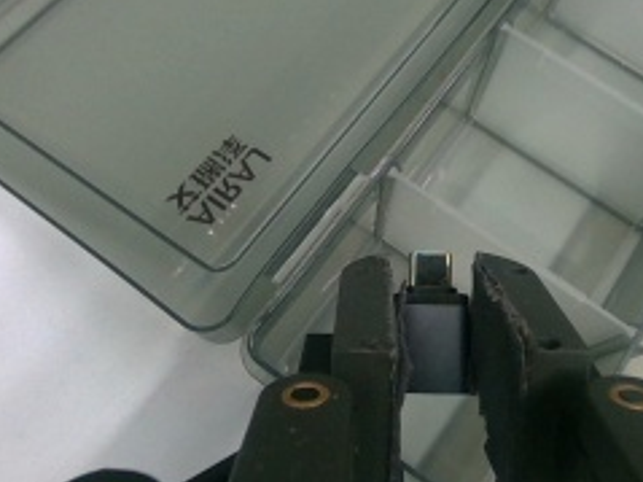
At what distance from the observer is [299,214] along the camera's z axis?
0.493 ft

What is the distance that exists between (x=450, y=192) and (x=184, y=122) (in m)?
0.078

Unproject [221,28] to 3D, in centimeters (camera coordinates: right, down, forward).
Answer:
(-3.0, -6.5, 18.5)

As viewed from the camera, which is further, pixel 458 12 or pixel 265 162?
pixel 458 12

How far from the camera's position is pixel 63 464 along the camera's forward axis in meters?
0.146

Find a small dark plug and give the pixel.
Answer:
(431, 329)

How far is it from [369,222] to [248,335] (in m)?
0.053

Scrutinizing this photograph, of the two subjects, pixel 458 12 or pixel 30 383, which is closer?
pixel 30 383

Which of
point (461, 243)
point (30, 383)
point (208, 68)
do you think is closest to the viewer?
point (461, 243)

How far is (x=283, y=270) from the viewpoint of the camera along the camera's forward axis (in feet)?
0.403

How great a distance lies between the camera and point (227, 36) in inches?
7.22

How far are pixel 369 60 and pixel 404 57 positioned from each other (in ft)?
0.035

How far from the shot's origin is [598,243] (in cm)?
15.9

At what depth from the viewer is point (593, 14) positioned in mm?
172

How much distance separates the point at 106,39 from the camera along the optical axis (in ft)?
0.604

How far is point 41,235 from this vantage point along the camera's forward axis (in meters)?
0.167

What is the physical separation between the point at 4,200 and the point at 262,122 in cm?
7.5

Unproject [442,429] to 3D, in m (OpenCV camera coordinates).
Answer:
(0.031, 0.048, 0.145)
